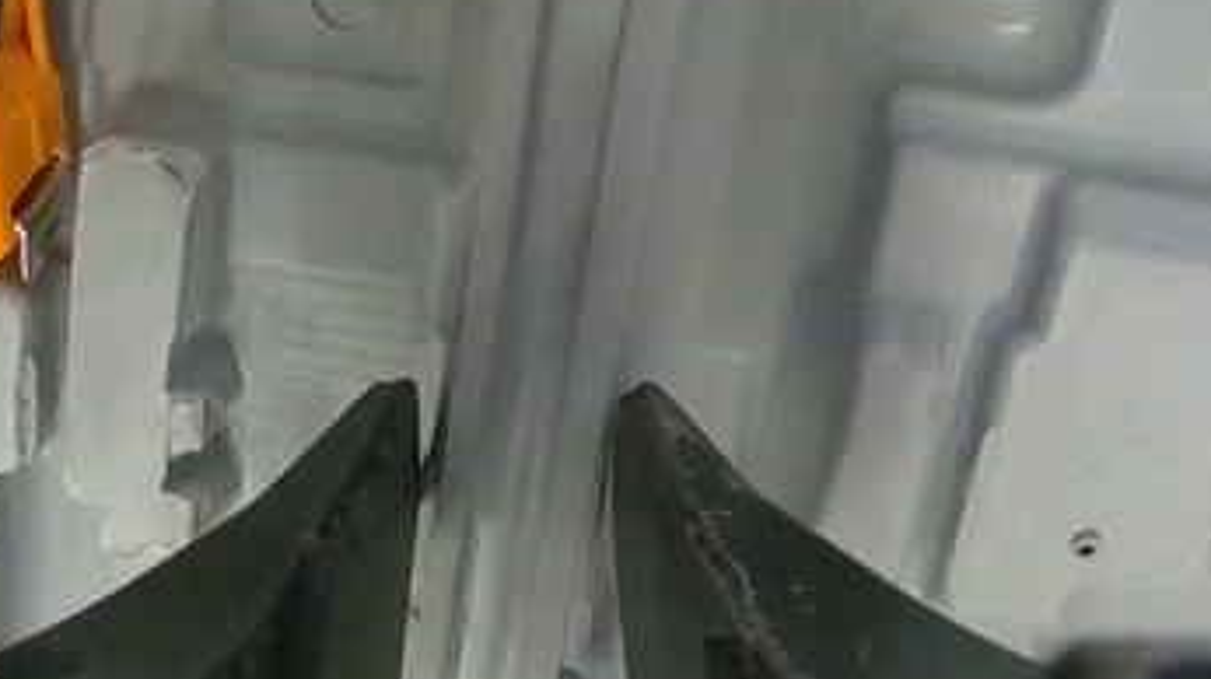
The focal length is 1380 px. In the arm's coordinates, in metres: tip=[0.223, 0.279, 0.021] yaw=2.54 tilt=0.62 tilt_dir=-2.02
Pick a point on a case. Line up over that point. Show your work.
Case: pixel (1093, 162)
Going straight down, the gripper lands at: (513, 418)
Error right in the image ≈ 0.060 m
Error up in the image ≈ 0.028 m
Image right, in the arm's axes = (cos(yaw), sin(yaw)) = (cos(2.54), sin(2.54)) = (-0.824, 0.566)
Image up, in the arm's axes = (-sin(yaw), cos(yaw)) = (-0.566, -0.824)
Move = error right · image right + error up · image up = 0.060 · (-0.824, 0.566) + 0.028 · (-0.566, -0.824) = (-0.065, 0.011) m
Goal = tip + move = (0.223, 0.279) + (-0.065, 0.011) = (0.158, 0.290) m
Length of the move = √((-0.065)² + 0.011²) = 0.066 m
Lined up already (within 0.02 m)? 0.066 ≥ 0.02, so no
